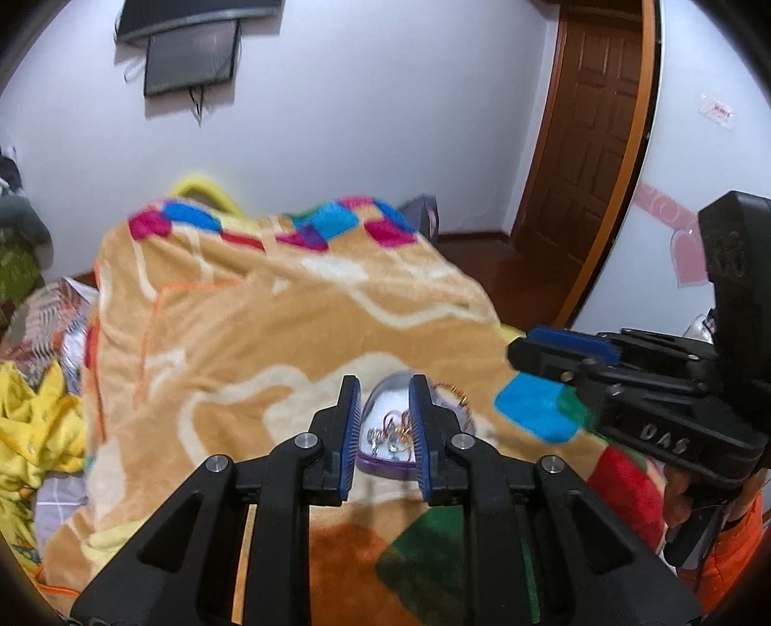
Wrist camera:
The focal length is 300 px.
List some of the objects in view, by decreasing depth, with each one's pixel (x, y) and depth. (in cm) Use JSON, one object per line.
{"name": "gray bag", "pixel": [421, 213], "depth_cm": 142.8}
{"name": "purple jewelry box", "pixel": [367, 463], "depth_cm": 20.9}

